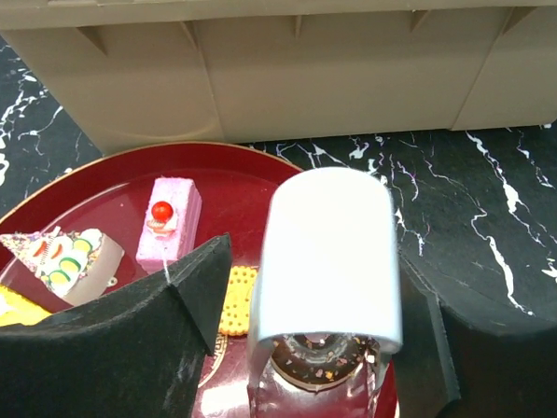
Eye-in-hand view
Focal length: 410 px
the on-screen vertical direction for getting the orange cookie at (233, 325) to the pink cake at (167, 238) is up
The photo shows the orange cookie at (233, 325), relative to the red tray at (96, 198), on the right.
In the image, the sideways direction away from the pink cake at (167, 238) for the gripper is right.
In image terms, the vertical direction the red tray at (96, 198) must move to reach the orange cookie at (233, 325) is down.
